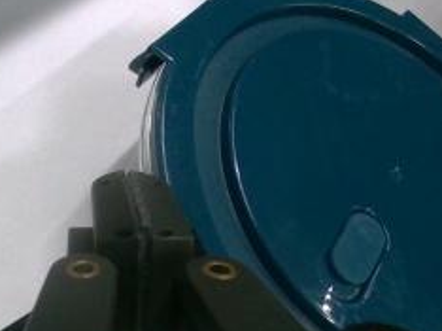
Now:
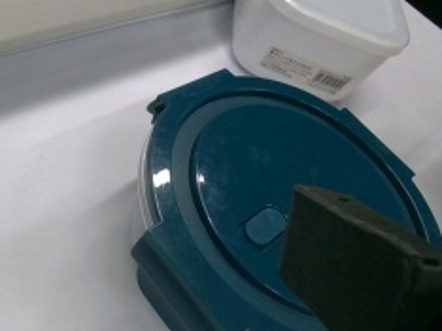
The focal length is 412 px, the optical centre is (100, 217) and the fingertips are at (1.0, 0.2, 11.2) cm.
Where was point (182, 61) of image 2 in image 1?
out of view
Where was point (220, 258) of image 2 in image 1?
[301, 317]
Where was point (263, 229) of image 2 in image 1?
[357, 257]
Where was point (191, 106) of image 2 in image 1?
[207, 52]
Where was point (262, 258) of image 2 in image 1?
[366, 312]
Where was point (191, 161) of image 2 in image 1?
[224, 143]
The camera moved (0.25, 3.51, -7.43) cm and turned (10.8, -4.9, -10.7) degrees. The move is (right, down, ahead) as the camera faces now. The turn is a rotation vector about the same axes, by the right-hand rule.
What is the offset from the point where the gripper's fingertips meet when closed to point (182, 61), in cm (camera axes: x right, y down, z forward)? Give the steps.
In image 1: out of view, so can't triangulate
Estimated depth: about 32.0 cm
Right of the camera = (x - centre x) * depth / focal length = (182 - 100) * 32.0 / 412 = 6.4 cm
Down from the camera = (y - centre y) * depth / focal length = (61 - 217) * 32.0 / 412 = -12.1 cm
From the fingertips = (right, down, depth) - fingertips = (6.4, -12.1, 32.0) - (1.0, 0.2, 11.2) = (5.4, -12.3, 20.8) cm
Between the fingers? no
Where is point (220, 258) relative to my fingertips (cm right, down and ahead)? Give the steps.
In image 1: (301, 317)
Lens distortion: small
Without the rotation = (301, 317) rotated by (-10.8, 4.9, 10.7) degrees = (332, 456)
Disparity in y = 456 - 258 = 198 px
Pixels from centre = 456 - 217 = 239 px
Depth = (focal length * move down - pixels from centre * move ahead) / disparity = (412 * 3.51 - 239 * (-7.43)) / 198 = (1446.12 - (-1775.77)) / 198 = 3221.89 / 198 = 16.3 cm
Right of the camera = (x - centre x) * depth / focal length = (220 - 100) * 16.3 / 412 = 4.7 cm
Down from the camera = (y - centre y) * depth / focal length = (258 - 217) * 16.3 / 412 = 1.6 cm
From the fingertips = (right, down, depth) - fingertips = (4.7, 1.6, 16.3) - (1.0, 0.2, 11.2) = (3.7, 1.4, 5.1) cm
Between the fingers? no
